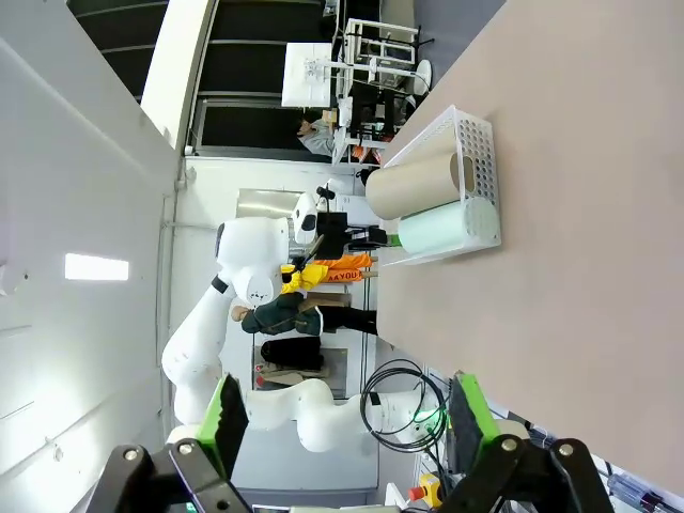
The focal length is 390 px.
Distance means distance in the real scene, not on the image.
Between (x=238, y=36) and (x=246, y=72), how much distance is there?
0.525m

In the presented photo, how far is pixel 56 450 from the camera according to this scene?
172.9cm

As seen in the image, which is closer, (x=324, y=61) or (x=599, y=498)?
(x=599, y=498)

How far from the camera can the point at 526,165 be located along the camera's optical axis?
1.495 feet

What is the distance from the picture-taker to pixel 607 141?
0.308 meters

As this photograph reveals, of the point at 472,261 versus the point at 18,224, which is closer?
the point at 472,261

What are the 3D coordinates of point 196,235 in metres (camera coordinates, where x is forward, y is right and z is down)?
(4.311, -1.710, -0.422)

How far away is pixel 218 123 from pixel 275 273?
14.054ft

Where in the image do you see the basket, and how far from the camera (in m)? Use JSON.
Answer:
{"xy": [481, 160], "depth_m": 0.513}

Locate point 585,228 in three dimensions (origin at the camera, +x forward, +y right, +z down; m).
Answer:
(0.350, 0.253, -0.046)

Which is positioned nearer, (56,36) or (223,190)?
(56,36)

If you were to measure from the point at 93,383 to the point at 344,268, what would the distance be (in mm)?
2469

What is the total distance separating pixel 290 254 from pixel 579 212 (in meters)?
0.479

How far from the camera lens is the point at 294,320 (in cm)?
360.2

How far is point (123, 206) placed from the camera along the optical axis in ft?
9.587

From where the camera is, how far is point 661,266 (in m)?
0.249

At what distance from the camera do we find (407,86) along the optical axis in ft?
11.025

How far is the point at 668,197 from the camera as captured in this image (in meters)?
0.238
